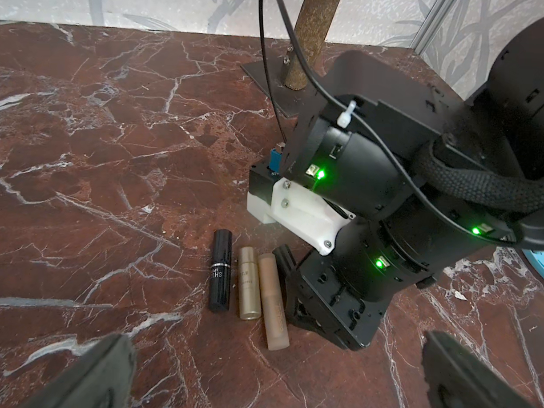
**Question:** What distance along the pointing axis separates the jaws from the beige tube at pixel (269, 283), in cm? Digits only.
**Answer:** 16

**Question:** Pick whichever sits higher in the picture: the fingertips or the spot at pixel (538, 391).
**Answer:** the fingertips

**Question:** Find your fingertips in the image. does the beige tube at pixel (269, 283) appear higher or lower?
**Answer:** higher

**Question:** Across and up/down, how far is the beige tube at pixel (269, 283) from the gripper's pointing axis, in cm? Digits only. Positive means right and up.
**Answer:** -1, -13

